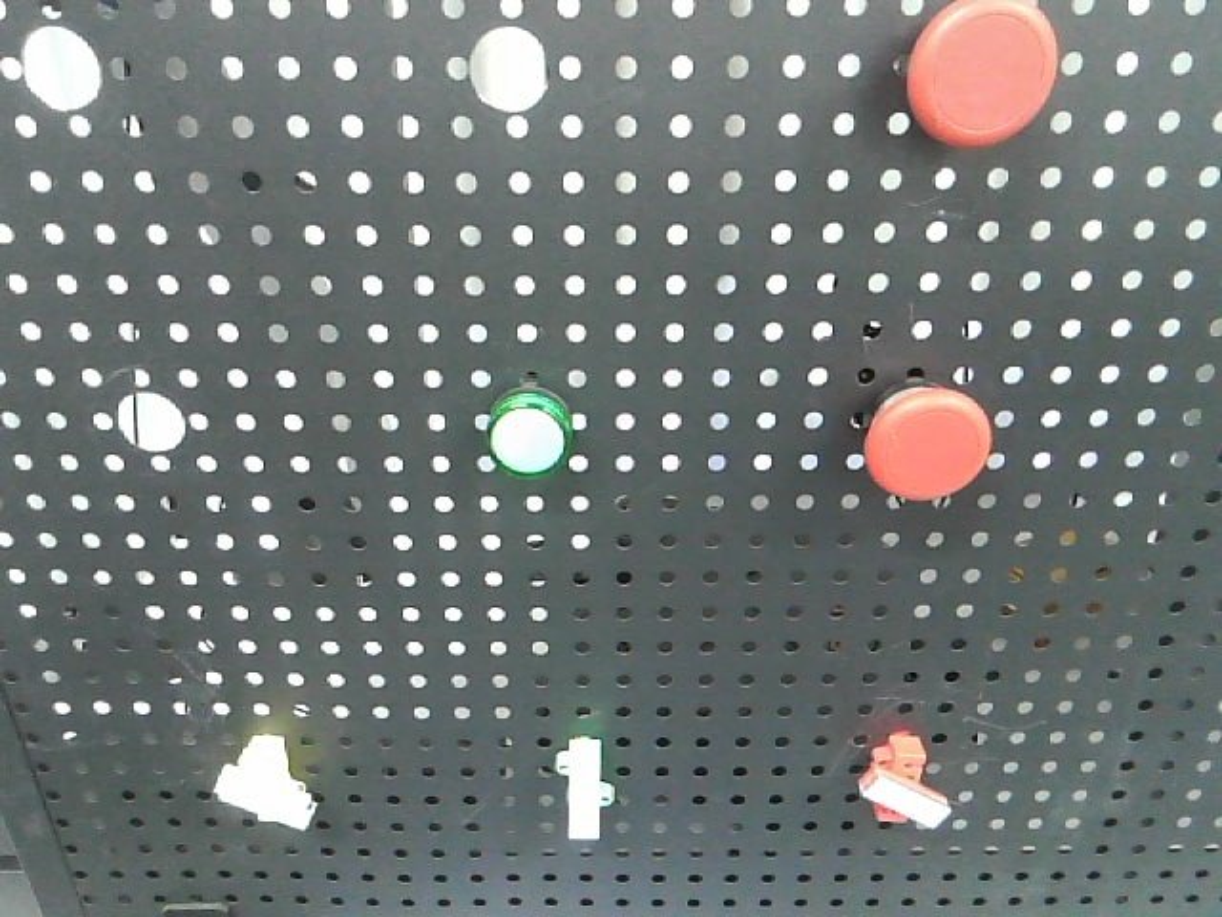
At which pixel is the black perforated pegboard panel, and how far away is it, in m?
(459, 457), 0.320 m
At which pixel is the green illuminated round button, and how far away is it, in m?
(529, 430), 0.302 m
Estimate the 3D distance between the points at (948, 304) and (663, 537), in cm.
12.3
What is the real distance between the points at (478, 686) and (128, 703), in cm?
14.1
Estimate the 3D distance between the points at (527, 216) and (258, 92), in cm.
8.4
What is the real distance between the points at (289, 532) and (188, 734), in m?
0.114
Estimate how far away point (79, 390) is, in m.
0.311
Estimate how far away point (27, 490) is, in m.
0.328
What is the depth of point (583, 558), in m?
0.339
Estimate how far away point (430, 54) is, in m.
0.264
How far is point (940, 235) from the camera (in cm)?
29.0
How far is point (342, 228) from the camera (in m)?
0.285
